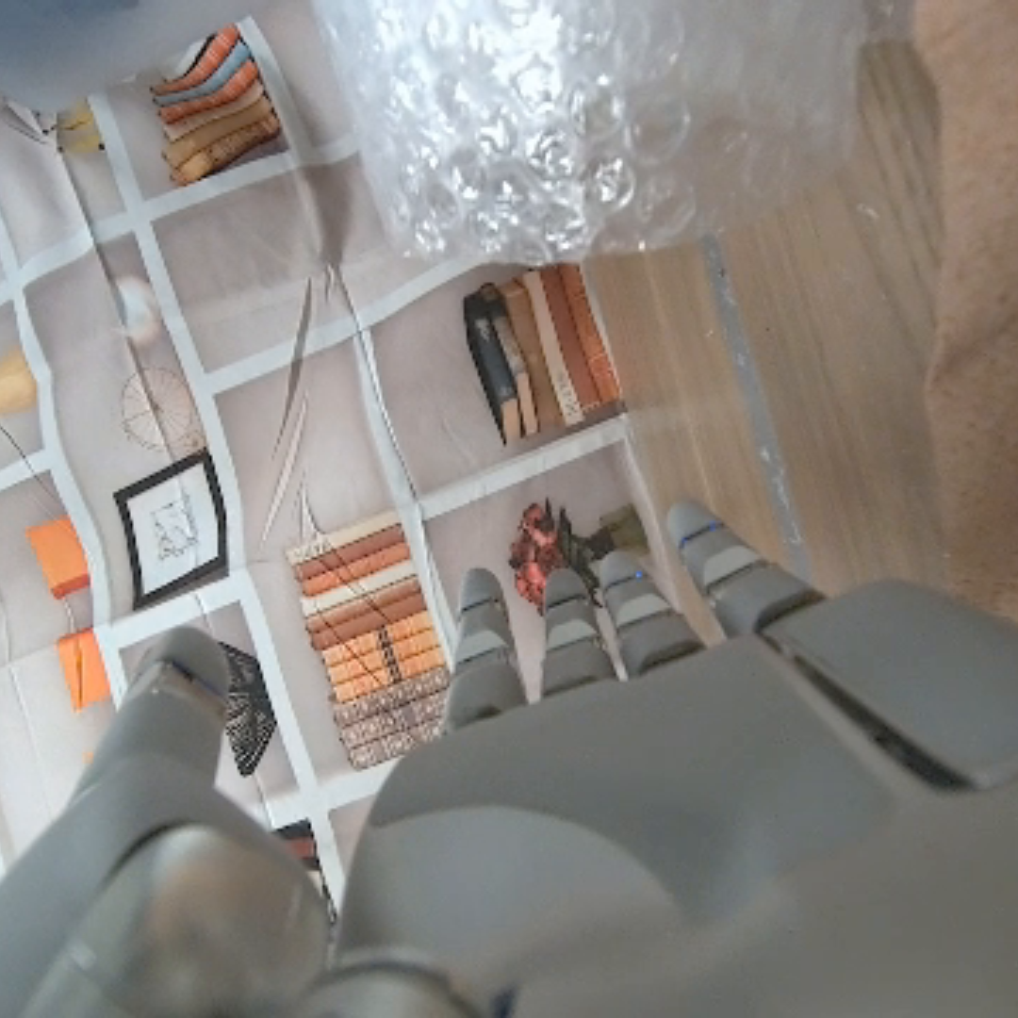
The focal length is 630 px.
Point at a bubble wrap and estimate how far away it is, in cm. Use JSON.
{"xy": [586, 125], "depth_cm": 11.2}
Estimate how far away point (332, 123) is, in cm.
58.6
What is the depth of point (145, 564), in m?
0.577
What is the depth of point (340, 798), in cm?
54.4
